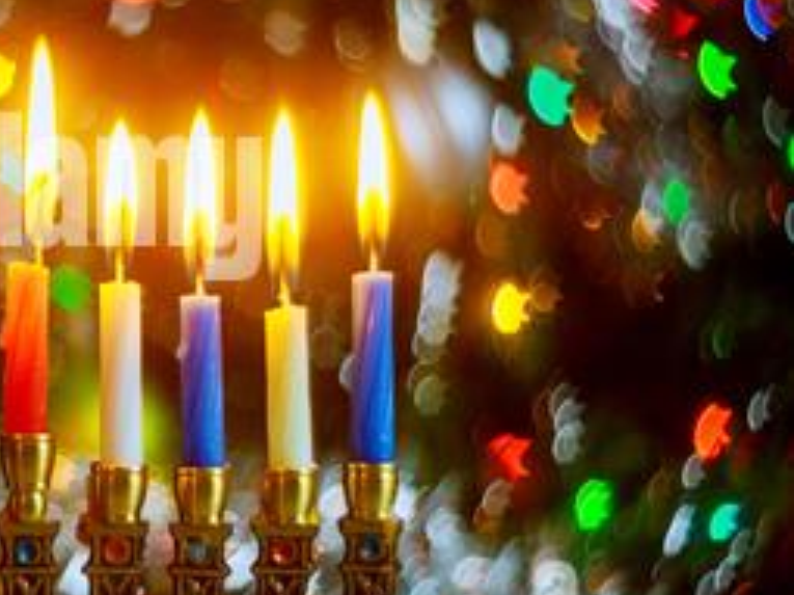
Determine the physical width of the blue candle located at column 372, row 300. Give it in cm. About 1 cm.
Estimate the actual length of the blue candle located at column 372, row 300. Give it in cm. About 9 cm.
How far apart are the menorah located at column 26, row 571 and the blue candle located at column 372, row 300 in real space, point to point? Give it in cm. About 10 cm.
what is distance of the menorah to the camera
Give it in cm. About 93 cm.
